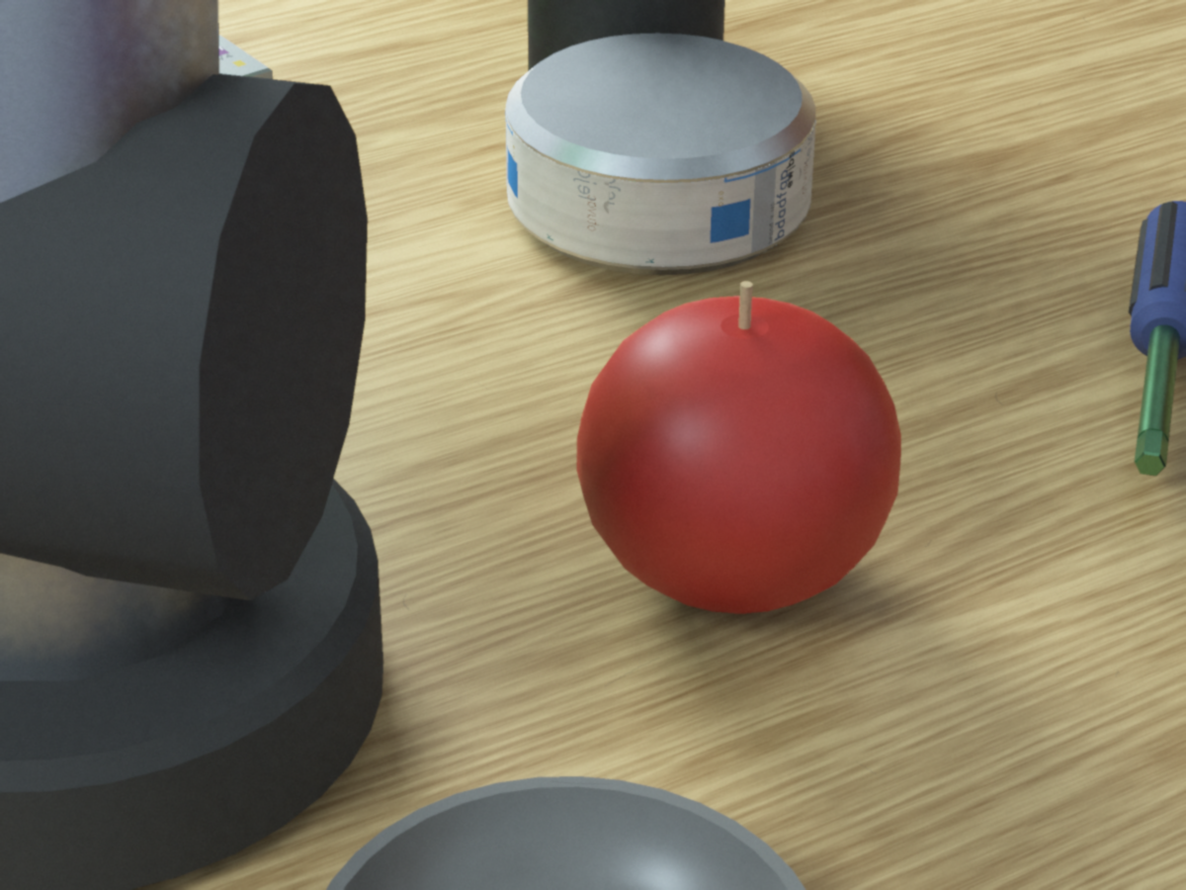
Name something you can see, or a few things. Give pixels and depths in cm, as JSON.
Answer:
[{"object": "screwdriver", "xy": [1158, 325], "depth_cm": 61.9}]

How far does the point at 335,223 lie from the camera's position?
0.47m

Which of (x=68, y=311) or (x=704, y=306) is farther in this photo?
(x=704, y=306)

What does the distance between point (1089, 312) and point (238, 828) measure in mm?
287

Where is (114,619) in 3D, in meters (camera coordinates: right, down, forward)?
(-0.090, 0.033, 0.464)

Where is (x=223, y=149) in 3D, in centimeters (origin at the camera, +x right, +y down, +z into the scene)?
(-6.2, -5.0, 41.8)

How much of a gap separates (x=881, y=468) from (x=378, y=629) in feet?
0.36

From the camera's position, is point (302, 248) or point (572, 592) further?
point (572, 592)

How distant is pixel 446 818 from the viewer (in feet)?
1.51

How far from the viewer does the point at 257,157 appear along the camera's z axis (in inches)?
16.61

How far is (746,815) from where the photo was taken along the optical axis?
489 millimetres

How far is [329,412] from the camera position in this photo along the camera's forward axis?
0.48m

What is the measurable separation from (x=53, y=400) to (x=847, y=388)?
0.568 ft

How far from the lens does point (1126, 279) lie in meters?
0.66

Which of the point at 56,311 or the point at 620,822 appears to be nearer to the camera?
the point at 56,311

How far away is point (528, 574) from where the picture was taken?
1.815 feet

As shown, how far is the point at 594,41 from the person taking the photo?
70.2 centimetres

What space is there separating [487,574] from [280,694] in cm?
9.5
